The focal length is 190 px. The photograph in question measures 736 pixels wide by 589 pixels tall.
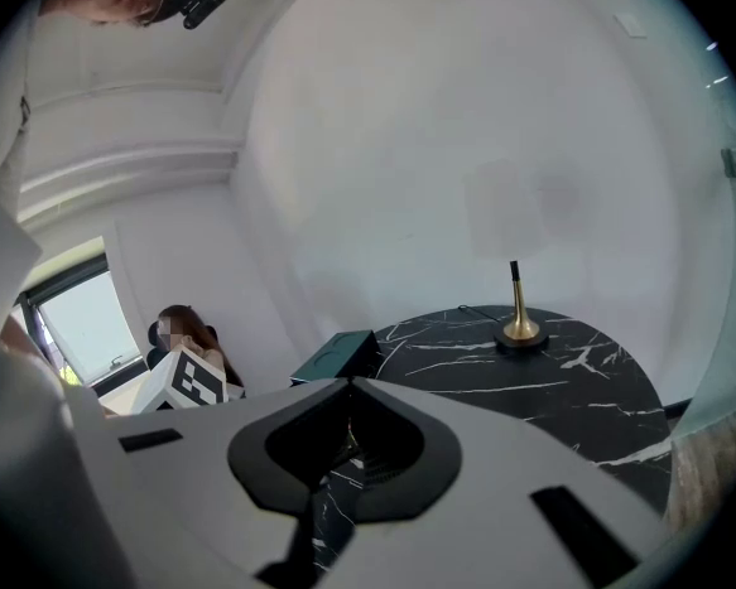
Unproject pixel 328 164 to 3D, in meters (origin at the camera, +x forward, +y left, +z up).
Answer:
(0.697, 0.160, 0.550)

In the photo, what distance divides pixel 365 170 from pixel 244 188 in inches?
44.35

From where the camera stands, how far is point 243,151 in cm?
101.0

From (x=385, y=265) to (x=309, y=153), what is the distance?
0.63 metres

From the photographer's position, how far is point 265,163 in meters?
0.92

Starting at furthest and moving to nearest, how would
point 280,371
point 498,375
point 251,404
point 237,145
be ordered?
point 280,371 → point 237,145 → point 498,375 → point 251,404

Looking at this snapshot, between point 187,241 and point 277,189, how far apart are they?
0.89 metres

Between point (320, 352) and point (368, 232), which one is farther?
point (368, 232)

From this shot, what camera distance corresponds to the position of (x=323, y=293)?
1.05m

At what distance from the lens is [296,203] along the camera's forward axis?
902 mm

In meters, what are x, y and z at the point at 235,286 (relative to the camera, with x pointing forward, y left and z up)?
(1.356, 1.081, 0.054)

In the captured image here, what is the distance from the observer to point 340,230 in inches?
31.82

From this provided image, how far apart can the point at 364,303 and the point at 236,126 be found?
1.59 metres

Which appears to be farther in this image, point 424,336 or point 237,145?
point 237,145

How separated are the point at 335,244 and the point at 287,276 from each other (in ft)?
1.84

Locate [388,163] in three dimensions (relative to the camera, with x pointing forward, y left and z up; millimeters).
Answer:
(570, -74, 447)

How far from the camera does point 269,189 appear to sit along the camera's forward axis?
99.2 cm

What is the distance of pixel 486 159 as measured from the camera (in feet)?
1.35

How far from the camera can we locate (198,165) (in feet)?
3.04

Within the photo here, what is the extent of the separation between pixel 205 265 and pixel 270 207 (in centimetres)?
74.5

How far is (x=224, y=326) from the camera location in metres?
1.26

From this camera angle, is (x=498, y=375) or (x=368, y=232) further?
(x=368, y=232)

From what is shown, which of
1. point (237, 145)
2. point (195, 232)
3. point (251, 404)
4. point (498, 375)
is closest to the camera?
point (251, 404)
